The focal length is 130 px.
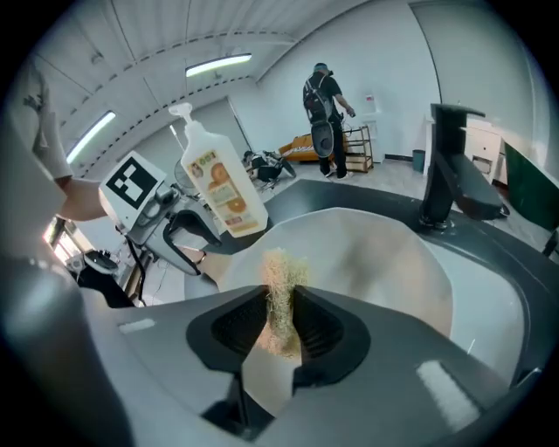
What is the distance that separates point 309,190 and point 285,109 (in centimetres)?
376.3

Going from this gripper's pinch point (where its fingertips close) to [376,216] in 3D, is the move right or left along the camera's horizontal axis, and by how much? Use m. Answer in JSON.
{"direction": "right", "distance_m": 0.172}

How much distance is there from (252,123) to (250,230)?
161.52 inches

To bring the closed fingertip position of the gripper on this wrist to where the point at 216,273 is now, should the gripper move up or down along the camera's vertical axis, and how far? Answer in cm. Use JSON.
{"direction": "down", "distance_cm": 4.0}

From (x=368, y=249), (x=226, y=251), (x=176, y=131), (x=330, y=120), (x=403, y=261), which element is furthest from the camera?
(x=176, y=131)

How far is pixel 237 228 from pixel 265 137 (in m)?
4.093

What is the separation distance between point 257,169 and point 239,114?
2.020m

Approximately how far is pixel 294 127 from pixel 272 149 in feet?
3.254

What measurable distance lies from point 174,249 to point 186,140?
4006 millimetres

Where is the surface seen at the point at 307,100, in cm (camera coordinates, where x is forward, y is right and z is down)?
(122.7, 29.5, -144.4)

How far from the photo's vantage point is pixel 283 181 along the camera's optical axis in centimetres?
269.4

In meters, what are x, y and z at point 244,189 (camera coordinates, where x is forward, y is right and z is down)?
(0.249, -0.075, -0.062)

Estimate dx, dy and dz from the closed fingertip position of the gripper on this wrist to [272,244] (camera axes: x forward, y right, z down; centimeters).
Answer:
(14.1, -1.2, -1.0)

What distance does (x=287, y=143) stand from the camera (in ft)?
12.011

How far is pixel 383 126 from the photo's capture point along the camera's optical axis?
1589mm

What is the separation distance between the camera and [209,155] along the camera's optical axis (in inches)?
7.89

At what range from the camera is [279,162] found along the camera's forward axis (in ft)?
8.224

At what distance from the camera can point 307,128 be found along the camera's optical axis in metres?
2.838

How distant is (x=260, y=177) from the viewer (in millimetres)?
2674

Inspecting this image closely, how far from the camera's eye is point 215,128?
2.967 m

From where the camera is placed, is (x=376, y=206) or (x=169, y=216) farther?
(x=376, y=206)

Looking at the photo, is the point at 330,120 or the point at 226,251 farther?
the point at 330,120

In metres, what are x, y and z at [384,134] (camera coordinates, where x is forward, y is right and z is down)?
(1.670, 1.743, -1.490)

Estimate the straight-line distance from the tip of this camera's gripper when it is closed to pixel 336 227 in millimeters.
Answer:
183

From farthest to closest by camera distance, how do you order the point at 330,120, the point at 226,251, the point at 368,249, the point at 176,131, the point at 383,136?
the point at 176,131, the point at 383,136, the point at 330,120, the point at 226,251, the point at 368,249

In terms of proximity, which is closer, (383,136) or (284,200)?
(284,200)

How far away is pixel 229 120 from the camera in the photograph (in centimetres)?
304.8
